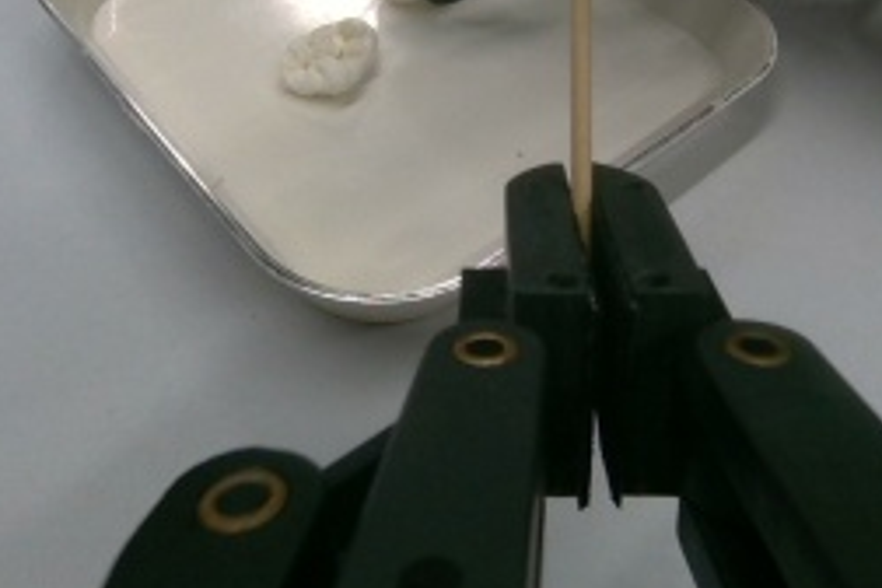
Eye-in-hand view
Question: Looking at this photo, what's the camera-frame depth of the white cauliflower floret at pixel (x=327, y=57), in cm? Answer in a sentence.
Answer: Along the camera's viewing axis, the white cauliflower floret at pixel (x=327, y=57) is 18.8 cm out.

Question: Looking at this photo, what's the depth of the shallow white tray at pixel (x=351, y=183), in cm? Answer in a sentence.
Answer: Along the camera's viewing axis, the shallow white tray at pixel (x=351, y=183) is 17.2 cm out.

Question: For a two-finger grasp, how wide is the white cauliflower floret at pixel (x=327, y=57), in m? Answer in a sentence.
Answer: To grasp the white cauliflower floret at pixel (x=327, y=57), the gripper must open about 0.024 m.

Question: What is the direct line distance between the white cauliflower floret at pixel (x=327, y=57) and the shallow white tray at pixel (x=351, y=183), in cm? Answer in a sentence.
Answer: The Euclidean distance from the white cauliflower floret at pixel (x=327, y=57) to the shallow white tray at pixel (x=351, y=183) measures 3.6 cm.

